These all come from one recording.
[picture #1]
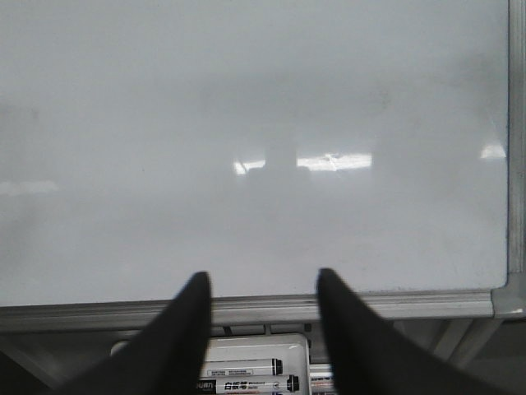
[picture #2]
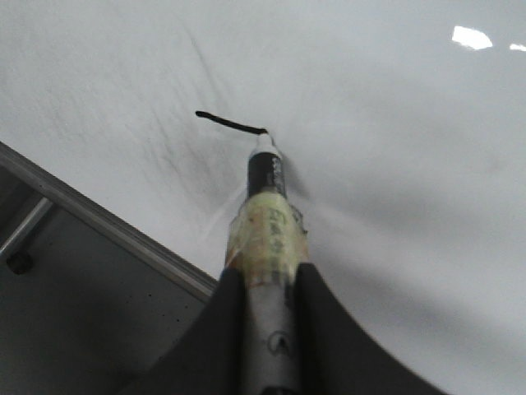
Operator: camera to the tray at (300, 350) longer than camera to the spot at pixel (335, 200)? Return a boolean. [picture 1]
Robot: true
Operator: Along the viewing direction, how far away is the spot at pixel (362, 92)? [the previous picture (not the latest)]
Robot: 10.2in
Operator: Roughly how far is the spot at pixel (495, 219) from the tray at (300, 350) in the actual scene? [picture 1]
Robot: 9.0in
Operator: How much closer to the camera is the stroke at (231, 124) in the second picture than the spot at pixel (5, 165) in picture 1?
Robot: 3.1in
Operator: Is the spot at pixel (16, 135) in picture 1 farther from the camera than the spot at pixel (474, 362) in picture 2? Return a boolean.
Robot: true
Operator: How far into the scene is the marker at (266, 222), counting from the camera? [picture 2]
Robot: 5.0in
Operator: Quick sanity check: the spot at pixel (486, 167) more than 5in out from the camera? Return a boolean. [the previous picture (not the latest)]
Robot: true
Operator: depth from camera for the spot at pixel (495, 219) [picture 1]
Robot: 10.5in
